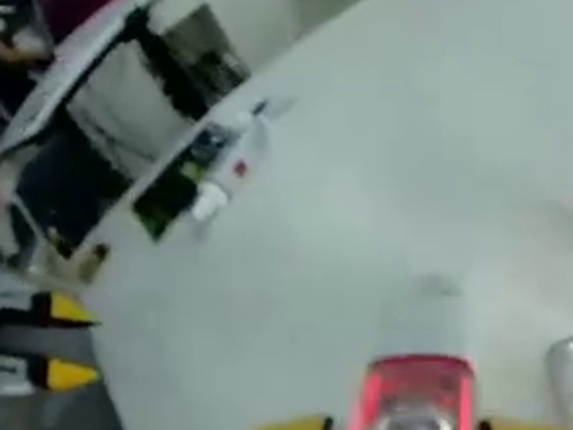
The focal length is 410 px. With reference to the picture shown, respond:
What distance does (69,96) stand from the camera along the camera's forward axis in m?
0.450

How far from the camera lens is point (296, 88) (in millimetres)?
499

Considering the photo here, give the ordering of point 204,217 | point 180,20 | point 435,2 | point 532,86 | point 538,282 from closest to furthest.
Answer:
point 538,282 → point 532,86 → point 204,217 → point 435,2 → point 180,20

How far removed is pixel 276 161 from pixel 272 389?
9.11 inches

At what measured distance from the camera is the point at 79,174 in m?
1.672

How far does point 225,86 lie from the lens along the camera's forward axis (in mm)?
2209

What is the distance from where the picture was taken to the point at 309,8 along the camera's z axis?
9.115 ft

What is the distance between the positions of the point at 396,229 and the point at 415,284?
50mm

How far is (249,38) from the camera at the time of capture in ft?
6.506

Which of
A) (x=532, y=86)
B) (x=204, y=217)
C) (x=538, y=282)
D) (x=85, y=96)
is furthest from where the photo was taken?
(x=85, y=96)

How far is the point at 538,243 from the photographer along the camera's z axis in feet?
0.753

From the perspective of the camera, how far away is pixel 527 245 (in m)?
0.234

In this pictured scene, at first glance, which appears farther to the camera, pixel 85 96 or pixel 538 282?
pixel 85 96

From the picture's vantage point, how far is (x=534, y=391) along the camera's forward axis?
7.04 inches

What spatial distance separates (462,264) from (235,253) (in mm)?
196

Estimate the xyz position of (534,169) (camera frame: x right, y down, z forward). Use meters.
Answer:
(0.183, -0.037, 0.265)

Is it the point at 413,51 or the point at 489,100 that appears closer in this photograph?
the point at 489,100

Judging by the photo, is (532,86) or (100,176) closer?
(532,86)

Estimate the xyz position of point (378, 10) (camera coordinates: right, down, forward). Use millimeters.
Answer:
(121, -314, 561)

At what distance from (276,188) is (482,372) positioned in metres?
0.250

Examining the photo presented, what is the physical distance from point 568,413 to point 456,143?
23.4 cm

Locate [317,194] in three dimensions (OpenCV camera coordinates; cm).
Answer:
(2.7, -1.8, 35.8)

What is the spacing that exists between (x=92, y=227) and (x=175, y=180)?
148.2 cm
